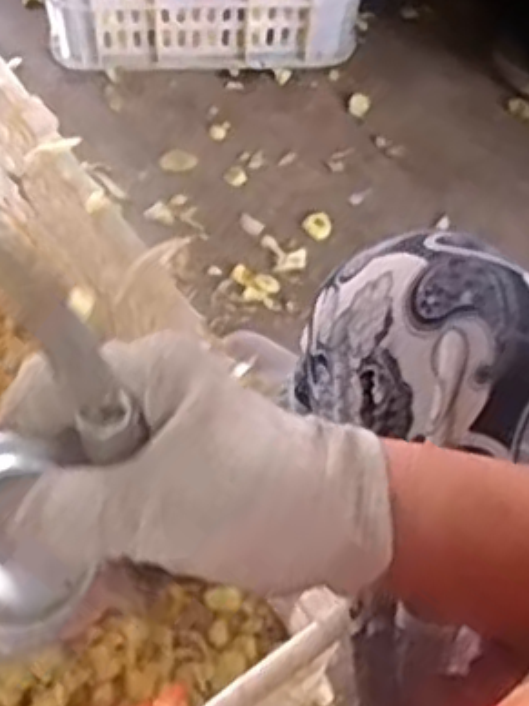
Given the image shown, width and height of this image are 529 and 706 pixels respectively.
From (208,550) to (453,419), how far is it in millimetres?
176

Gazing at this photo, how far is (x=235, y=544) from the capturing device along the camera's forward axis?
1.009 ft

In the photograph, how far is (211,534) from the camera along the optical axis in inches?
11.96

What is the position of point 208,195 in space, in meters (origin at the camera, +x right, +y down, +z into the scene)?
(-0.059, -0.164, 1.064)

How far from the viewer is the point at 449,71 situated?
1.11 m

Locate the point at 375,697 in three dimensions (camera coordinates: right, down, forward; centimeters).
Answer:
(4.6, 14.4, 45.1)

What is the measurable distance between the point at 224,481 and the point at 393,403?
0.18m

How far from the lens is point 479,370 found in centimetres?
45.3

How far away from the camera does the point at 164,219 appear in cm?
104.6

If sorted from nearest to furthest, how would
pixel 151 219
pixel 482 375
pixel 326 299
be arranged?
pixel 482 375, pixel 326 299, pixel 151 219

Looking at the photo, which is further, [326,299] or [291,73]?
[291,73]

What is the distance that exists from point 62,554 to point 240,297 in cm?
72.2

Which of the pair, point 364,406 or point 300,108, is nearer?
point 364,406

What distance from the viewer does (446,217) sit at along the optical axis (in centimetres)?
104.7

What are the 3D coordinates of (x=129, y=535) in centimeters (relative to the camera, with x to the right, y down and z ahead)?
(-3.9, 5.2, 30.0)

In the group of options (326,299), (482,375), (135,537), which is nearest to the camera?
(135,537)

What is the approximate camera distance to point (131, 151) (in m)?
1.08

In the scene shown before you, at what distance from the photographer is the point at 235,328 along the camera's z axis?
1.00 metres

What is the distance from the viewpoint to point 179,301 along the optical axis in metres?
0.68

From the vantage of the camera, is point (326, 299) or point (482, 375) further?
point (326, 299)

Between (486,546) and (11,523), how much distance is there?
0.15 metres

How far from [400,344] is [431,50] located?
0.74 meters

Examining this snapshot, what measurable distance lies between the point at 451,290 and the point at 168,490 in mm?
212
